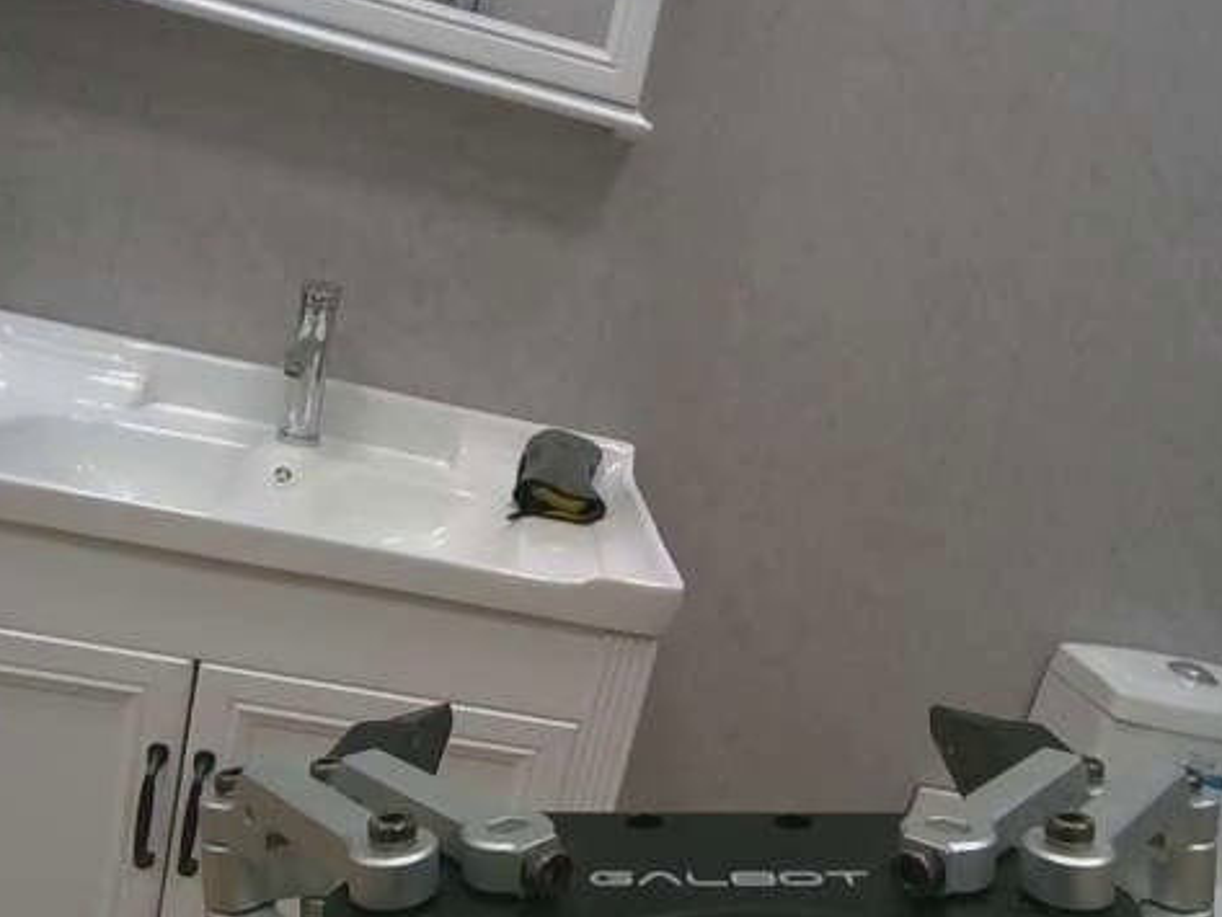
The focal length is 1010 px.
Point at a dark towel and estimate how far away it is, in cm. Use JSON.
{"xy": [559, 473], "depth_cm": 114.3}
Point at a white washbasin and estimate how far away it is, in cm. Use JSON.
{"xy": [91, 424], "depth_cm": 109.0}
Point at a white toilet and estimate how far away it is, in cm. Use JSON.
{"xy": [1171, 716], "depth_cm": 128.8}
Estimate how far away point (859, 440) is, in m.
1.33
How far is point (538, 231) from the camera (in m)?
1.22
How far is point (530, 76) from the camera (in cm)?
106.9
